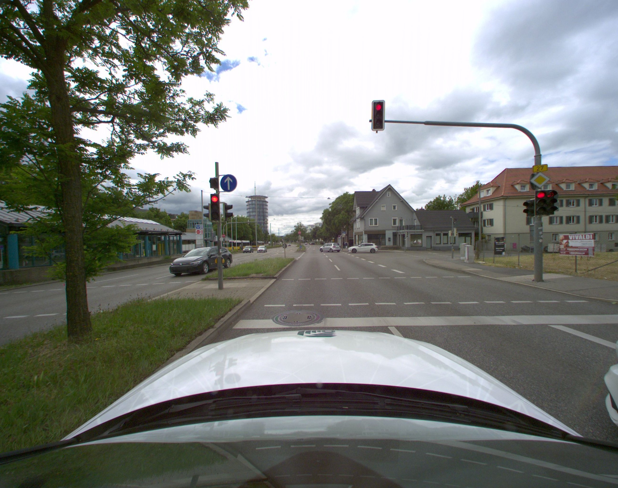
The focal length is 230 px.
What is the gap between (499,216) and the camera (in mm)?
40532

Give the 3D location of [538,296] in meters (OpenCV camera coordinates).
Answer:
(6.19, 1.47, 6.36)

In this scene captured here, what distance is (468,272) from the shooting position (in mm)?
11144

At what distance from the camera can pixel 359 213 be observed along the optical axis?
47.5m

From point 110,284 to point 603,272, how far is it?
2020cm

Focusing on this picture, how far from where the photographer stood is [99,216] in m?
3.40

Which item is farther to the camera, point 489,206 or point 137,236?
point 489,206

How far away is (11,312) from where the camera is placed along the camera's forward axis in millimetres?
4403

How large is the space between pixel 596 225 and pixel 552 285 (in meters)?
51.7

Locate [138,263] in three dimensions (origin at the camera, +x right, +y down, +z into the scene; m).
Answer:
(-15.54, 1.84, 20.54)

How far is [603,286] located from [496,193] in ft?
143

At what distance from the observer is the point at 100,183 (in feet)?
11.4

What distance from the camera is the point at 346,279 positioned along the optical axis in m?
9.71

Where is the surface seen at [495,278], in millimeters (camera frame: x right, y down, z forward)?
(7446, 1457, 9434)

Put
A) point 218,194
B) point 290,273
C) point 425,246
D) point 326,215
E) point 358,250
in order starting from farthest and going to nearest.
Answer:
point 326,215 → point 425,246 → point 358,250 → point 290,273 → point 218,194

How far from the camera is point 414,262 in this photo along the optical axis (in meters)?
17.2

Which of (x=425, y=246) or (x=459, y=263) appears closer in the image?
(x=459, y=263)

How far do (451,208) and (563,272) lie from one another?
4364 centimetres

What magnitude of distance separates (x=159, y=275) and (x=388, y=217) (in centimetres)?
3877

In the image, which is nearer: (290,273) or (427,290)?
(427,290)

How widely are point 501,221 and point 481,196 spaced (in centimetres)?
601

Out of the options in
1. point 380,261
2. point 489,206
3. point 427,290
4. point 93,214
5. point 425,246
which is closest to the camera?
point 93,214

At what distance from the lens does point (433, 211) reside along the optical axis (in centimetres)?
4244
